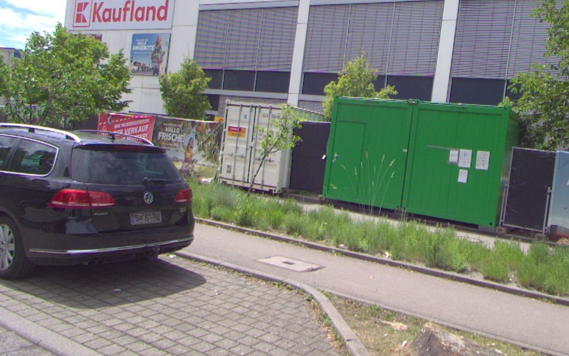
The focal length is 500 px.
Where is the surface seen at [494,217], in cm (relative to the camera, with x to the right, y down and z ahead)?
(498, 90, 1129)

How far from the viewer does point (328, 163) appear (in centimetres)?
1408

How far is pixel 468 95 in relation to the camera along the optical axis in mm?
20935

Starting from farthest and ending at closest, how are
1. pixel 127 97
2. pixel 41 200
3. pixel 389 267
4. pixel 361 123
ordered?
pixel 127 97 → pixel 361 123 → pixel 389 267 → pixel 41 200

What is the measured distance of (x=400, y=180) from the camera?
1276 cm

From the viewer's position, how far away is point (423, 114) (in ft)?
40.9

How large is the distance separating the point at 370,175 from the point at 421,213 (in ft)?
5.81

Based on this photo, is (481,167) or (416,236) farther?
(481,167)

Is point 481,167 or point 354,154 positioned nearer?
point 481,167

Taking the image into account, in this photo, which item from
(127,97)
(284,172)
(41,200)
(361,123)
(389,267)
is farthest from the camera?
(127,97)

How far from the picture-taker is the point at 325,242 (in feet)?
26.3

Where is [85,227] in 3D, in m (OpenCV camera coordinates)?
(-1.82, 0.44, 4.95)

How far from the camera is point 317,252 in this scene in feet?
24.5

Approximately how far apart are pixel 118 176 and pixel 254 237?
3.46 meters

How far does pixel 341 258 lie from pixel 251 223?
2360 millimetres

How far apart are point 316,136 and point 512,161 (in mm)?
5767

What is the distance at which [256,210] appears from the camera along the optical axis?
9.47 metres

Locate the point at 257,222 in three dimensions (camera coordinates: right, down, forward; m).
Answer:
(-0.45, 0.75, 8.87)

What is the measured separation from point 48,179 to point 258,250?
3.05 m

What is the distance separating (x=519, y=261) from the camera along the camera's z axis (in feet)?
23.3

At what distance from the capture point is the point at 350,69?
53.9ft

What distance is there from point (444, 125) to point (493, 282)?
6.69 m
